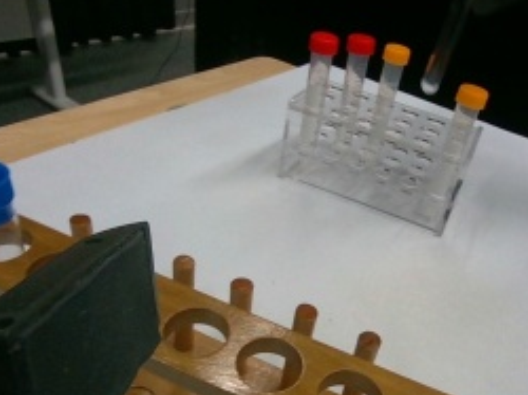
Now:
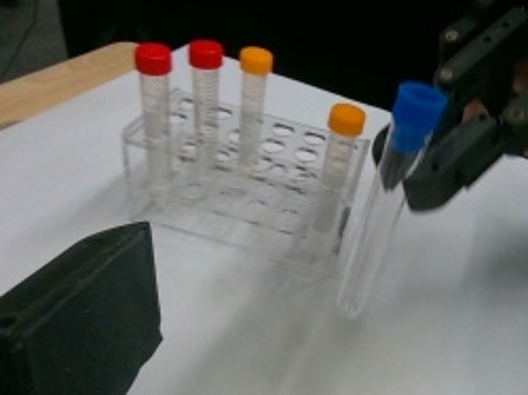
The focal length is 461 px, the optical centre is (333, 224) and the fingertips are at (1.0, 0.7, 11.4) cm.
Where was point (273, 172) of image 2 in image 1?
[402, 142]
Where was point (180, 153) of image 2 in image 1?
[328, 122]
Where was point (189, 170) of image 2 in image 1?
[331, 138]
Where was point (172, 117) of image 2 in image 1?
[326, 94]
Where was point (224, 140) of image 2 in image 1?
[362, 118]
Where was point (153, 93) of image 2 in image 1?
[318, 71]
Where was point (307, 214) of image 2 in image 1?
[426, 180]
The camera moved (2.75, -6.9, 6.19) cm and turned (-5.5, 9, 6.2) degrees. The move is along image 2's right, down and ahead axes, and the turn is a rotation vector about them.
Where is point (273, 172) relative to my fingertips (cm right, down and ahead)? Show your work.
In image 1: (402, 142)
Lens distortion: small
Without the rotation = (402, 142) rotated by (5.5, -9, -6.2) degrees = (318, 93)
Parallax in y = 93 − 172 = -79 px
Pixels from centre = 93 − 224 = -131 px
Depth = (focal length × move down − pixels from centre × move ahead) ÷ parallax = (461 × (-6.9) − (-131) × 6.19) ÷ (-79) = (-3180.9 − (-810.89)) ÷ (-79) = -2370.01 ÷ (-79) = 30.0 cm
Right of the camera = (x − centre x) × depth ÷ focal length = (273 − 333) × 30.0 ÷ 461 = -3.9 cm
Down from the camera = (y − centre y) × depth ÷ focal length = (172 − 224) × 30.0 ÷ 461 = -3.4 cm
Offset = (right, down, depth) − fingertips = (-3.9, -3.4, 30.0) − (1.0, 0.7, 11.4) = (-4.9, -4.1, 18.6) cm
Between the fingers? no
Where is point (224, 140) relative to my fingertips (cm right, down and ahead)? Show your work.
In image 1: (362, 118)
Lens distortion: small
Without the rotation = (362, 118) rotated by (5.5, -9, -6.2) degrees = (275, 71)
Parallax in y = 71 − 140 = -69 px
Pixels from centre = 71 − 224 = -153 px
Depth = (focal length × move down − pixels from centre × move ahead) ÷ parallax = (461 × (-6.9) − (-153) × 6.19) ÷ (-69) = (-3180.9 − (-947.07)) ÷ (-69) = -2233.83 ÷ (-69) = 32.4 cm
Right of the camera = (x − centre x) × depth ÷ focal length = (224 − 333) × 32.4 ÷ 461 = -7.7 cm
Down from the camera = (y − centre y) × depth ÷ focal length = (140 − 224) × 32.4 ÷ 461 = -5.9 cm
Offset = (right, down, depth) − fingertips = (-7.7, -5.9, 32.4) − (1.0, 0.7, 11.4) = (-8.7, -6.6, 21.0) cm
Between the fingers? no
